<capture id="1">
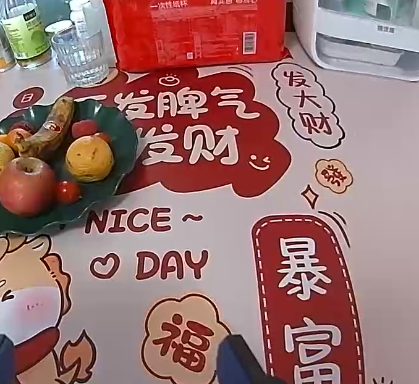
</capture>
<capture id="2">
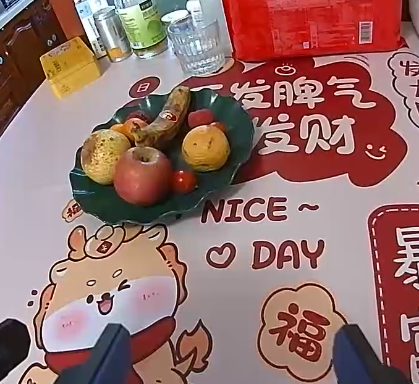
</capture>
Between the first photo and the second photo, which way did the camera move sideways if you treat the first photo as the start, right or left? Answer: left
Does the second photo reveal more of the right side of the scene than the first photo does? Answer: no
